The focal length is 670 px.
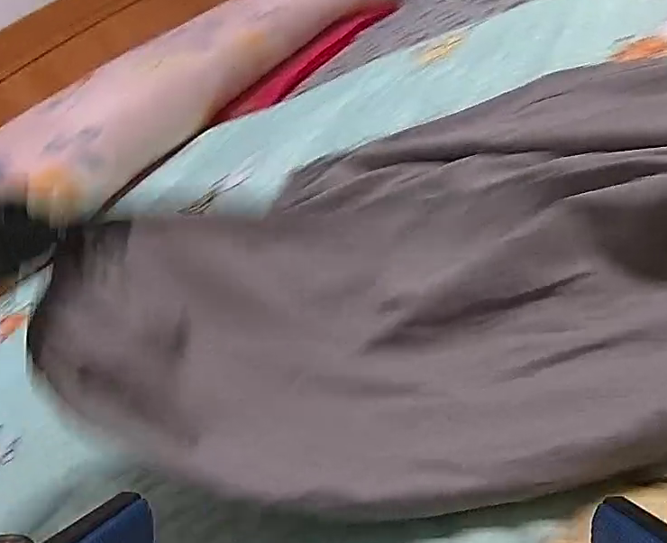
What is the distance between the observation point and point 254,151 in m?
0.934

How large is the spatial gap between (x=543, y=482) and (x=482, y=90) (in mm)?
504

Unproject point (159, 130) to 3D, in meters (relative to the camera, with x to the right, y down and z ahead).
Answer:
(-0.316, -0.260, 1.181)

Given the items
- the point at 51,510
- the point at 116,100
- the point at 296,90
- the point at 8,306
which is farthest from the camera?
the point at 296,90

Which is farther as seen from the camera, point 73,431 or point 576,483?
point 73,431

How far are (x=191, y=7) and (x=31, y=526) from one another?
1.771 m

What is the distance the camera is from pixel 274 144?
2.950ft

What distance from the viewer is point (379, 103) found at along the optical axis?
79.5 centimetres

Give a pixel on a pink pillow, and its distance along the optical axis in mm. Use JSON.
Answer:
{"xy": [196, 59], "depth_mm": 1271}

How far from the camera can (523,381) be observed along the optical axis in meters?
0.227

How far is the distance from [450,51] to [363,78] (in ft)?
0.598

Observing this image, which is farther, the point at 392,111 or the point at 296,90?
the point at 296,90

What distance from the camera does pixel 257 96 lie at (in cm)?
138.6

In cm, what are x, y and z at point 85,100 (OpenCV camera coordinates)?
(-44.1, -30.9, 111.4)

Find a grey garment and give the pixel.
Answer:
(557,294)

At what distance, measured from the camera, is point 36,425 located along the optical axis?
529 millimetres

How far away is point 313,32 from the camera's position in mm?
1541

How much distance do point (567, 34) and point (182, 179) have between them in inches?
25.27

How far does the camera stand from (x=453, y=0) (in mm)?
1332
